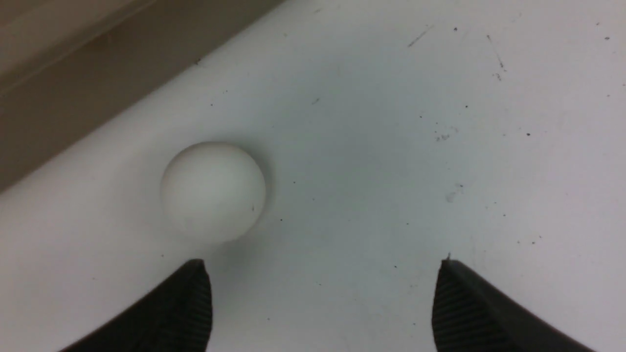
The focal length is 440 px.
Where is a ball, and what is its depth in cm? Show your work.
Position in the image: (213, 181)
Endpoints: (163, 175), (262, 208)
Size in pixels = √((262 - 163)² + (208 - 175)²) = 104 px
Real size ≈ 3.8 cm
Distance from the camera = focal length × real size / size in pixels = 440 × 3.8 / 104 = 16.1 cm
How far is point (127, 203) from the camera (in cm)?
18.4
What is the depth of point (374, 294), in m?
0.181
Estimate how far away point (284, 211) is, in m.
0.191
